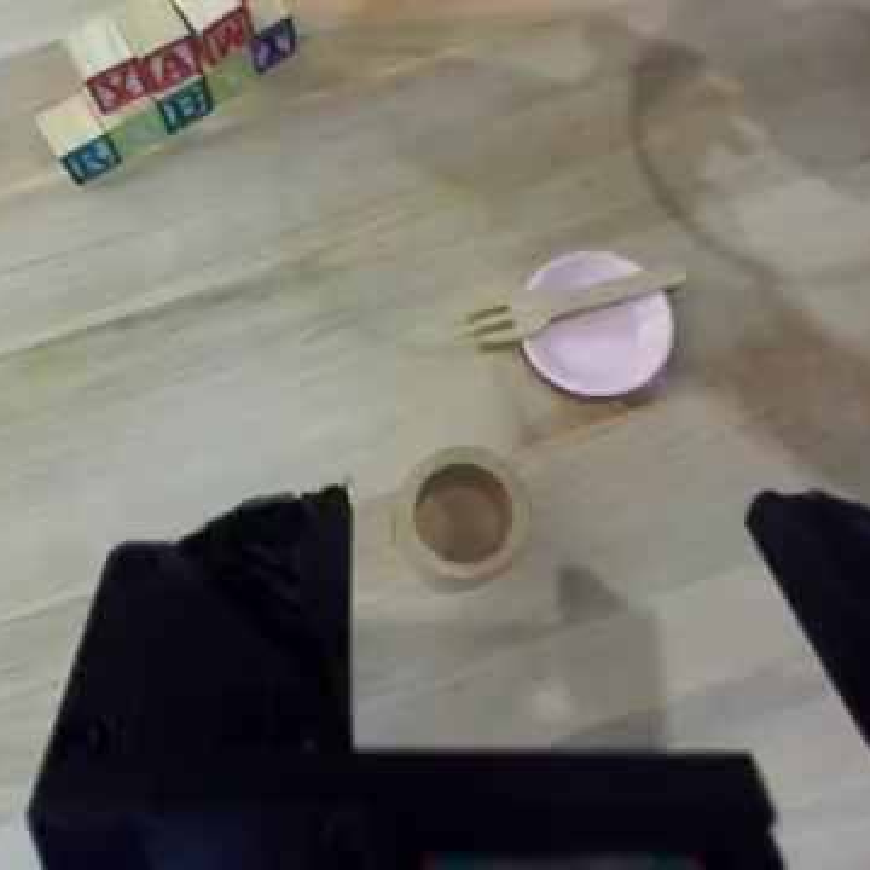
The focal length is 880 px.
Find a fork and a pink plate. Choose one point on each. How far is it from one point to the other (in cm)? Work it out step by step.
Fork: pixel (511, 322), depth ≈ 45.2 cm
Pink plate: pixel (602, 351), depth ≈ 45.6 cm
Gap in the image plane ≈ 5.1 cm
Depth gap = 45.6 − 45.2 = 0.4 cm
Total distance = √(gap in the image plane² + depth gap²) = √(5.1² + 0.4²) = 5.1 cm
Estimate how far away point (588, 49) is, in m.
0.507
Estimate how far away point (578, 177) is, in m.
0.487
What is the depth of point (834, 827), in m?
0.402
